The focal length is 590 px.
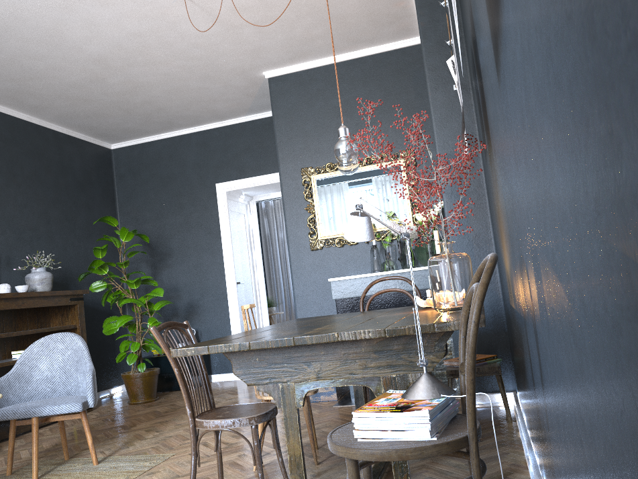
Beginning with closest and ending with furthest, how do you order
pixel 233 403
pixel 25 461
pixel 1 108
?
pixel 25 461
pixel 233 403
pixel 1 108

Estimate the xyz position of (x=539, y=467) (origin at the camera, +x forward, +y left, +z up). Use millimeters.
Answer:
(2444, -903, -934)

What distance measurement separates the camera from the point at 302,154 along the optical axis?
18.2 feet

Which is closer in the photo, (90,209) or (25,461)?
(25,461)

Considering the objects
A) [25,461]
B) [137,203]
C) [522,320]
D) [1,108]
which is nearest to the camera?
[522,320]

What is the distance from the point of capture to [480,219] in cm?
402

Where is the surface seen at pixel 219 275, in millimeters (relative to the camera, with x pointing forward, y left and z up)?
(6918, 1159, -422)

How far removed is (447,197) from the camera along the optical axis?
4.09m

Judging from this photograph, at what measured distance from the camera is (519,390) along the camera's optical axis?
342cm

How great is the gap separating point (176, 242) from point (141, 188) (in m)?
0.82

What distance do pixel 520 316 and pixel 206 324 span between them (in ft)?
16.9

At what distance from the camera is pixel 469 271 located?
2437 mm

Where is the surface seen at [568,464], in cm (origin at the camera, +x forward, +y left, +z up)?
(127, -53, -48)

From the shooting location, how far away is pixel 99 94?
5.68m

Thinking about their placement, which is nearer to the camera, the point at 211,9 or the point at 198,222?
the point at 211,9

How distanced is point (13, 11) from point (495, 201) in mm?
3410

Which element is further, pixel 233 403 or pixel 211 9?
pixel 233 403

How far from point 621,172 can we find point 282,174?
514 cm

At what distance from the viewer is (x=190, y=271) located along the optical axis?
7.02 metres

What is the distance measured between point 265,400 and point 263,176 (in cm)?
404

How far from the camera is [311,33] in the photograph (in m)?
4.93

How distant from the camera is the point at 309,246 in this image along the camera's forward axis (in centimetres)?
547

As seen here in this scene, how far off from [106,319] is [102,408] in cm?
93
